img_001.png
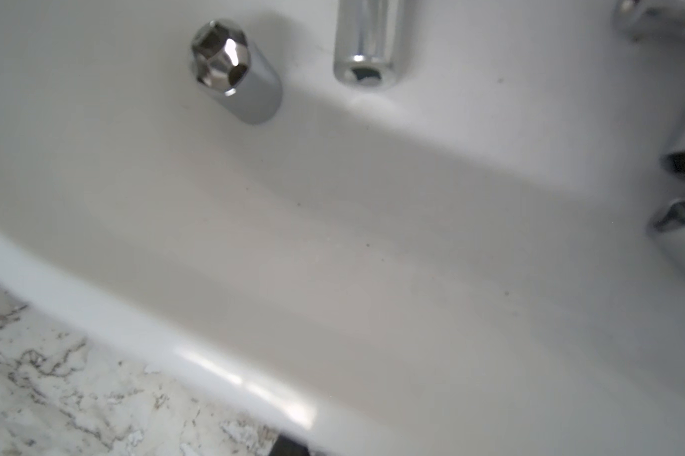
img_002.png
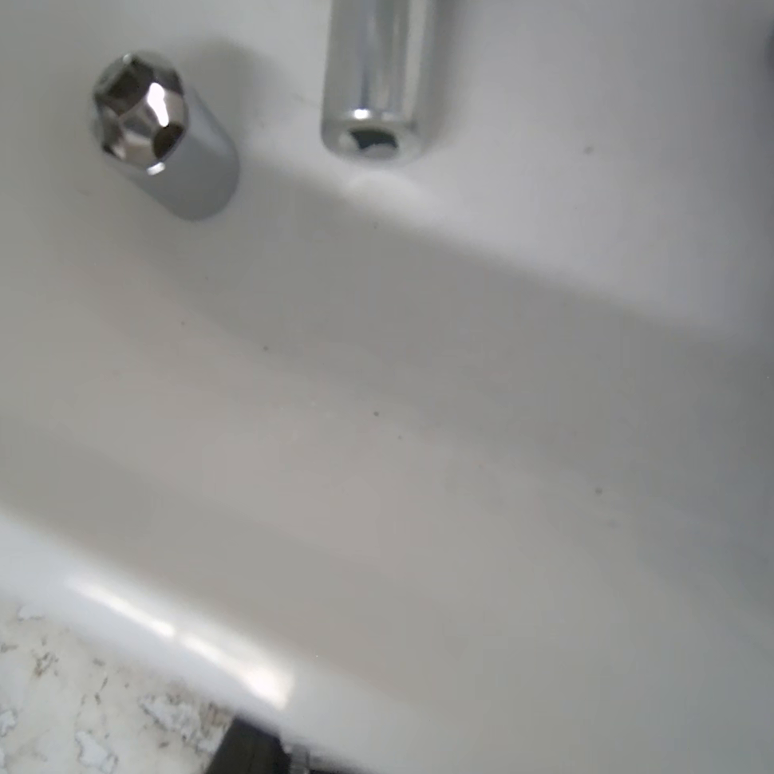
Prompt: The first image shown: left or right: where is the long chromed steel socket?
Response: left

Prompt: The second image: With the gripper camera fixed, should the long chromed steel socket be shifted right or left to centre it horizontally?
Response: right

